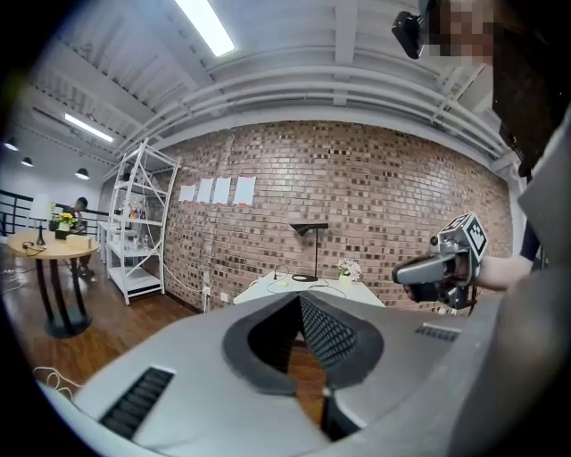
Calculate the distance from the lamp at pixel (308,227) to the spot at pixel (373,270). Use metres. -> 0.685 m
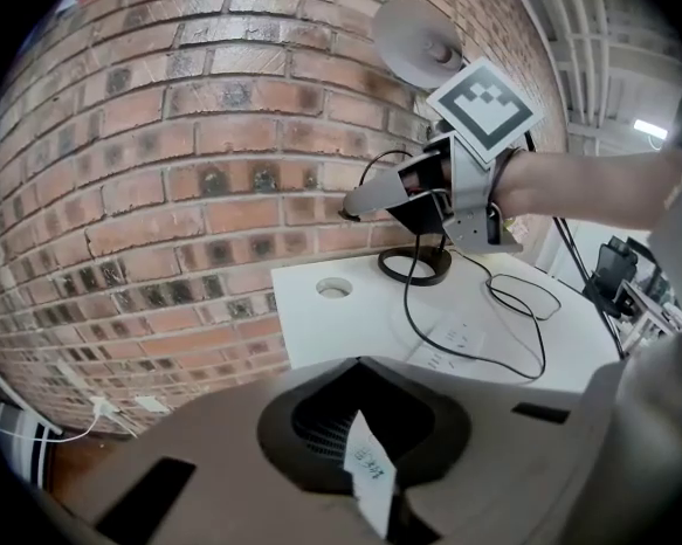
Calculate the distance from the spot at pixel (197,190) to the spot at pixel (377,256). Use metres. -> 0.357 m
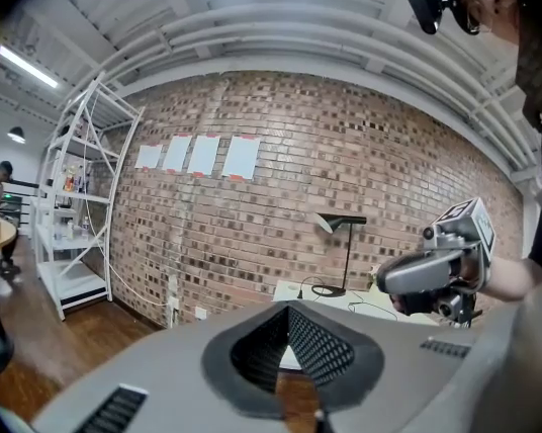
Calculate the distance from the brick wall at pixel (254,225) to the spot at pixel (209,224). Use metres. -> 0.303 m
